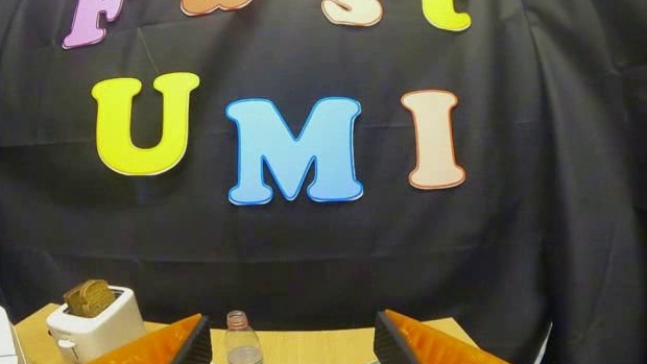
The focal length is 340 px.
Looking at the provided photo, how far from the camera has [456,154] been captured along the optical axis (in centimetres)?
90.7

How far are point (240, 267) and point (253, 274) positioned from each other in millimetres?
41

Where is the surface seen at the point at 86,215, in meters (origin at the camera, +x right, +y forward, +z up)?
(-0.683, 0.799, -0.115)

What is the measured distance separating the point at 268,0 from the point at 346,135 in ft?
1.779

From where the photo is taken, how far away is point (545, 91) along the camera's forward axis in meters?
0.884

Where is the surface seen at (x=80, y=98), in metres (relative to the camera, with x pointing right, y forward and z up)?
(-0.702, 0.760, 0.277)

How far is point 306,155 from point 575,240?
81.6cm

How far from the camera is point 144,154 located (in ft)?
2.716

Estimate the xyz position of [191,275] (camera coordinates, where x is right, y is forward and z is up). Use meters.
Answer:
(-0.361, 0.851, -0.300)

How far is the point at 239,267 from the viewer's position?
863 mm

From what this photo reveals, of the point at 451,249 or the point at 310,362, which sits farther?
the point at 451,249

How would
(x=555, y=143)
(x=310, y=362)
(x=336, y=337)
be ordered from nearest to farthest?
(x=310, y=362) → (x=336, y=337) → (x=555, y=143)

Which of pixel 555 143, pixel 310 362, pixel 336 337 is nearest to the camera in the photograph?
pixel 310 362

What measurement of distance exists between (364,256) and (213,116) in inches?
23.41

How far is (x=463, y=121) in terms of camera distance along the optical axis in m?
0.912

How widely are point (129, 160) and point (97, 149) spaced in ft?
0.360

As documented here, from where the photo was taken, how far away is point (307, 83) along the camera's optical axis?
2.922 ft

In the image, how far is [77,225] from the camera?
0.789 m

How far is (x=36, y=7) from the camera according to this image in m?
0.630

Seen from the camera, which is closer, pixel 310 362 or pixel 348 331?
pixel 310 362

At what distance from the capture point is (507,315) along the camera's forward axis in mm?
863

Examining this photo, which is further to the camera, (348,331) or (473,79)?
(473,79)

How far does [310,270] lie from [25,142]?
3.140ft
